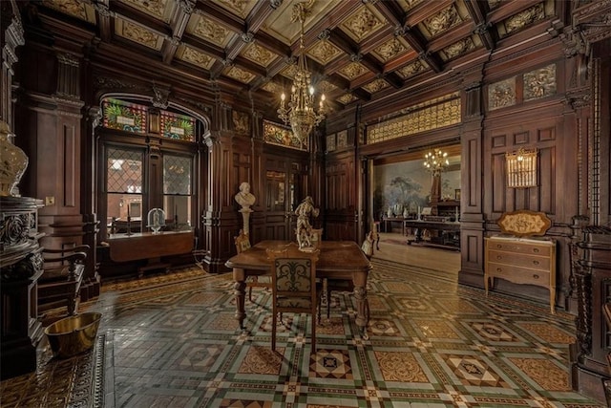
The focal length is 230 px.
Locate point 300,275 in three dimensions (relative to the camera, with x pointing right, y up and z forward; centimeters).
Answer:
(-5, -71, 229)

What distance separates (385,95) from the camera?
5641 millimetres

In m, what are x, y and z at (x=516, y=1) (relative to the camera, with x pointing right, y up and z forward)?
(2.81, 2.68, 3.05)

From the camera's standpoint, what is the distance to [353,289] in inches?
112

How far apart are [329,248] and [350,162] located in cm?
389

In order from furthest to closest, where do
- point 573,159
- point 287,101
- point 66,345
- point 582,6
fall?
point 287,101
point 573,159
point 66,345
point 582,6

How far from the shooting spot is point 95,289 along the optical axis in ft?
12.2

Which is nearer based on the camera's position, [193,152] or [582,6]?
[582,6]

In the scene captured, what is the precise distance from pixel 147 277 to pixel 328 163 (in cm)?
547

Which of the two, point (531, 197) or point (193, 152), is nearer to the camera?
point (531, 197)

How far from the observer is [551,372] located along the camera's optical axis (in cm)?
205

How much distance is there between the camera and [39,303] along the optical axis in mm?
2771

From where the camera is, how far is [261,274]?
2.78 metres

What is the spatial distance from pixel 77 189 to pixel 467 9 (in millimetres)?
6243

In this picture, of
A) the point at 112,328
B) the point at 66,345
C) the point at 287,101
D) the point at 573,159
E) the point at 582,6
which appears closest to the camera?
the point at 582,6

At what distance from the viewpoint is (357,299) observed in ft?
8.50

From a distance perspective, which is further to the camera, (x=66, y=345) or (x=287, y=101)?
(x=287, y=101)

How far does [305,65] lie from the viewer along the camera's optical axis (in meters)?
4.23

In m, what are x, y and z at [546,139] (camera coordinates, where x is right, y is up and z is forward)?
(3.73, 1.01, 3.57)

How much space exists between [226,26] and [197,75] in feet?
5.93

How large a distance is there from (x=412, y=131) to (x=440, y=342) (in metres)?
4.47

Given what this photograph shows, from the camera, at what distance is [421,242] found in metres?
9.33

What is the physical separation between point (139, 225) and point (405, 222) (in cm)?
908
